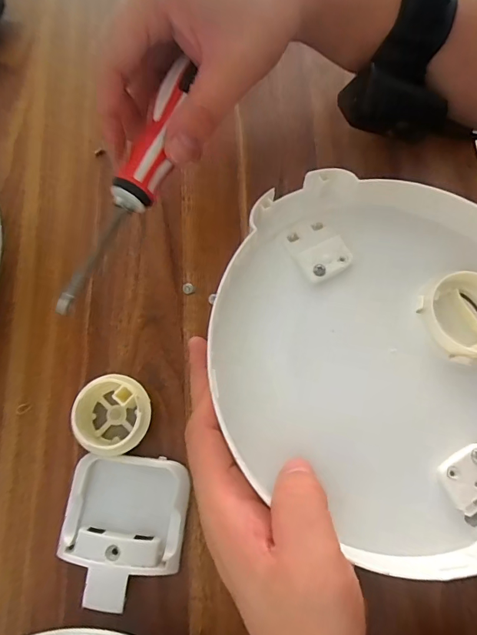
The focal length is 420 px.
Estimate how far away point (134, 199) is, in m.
0.224
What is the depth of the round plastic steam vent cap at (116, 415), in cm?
26.0
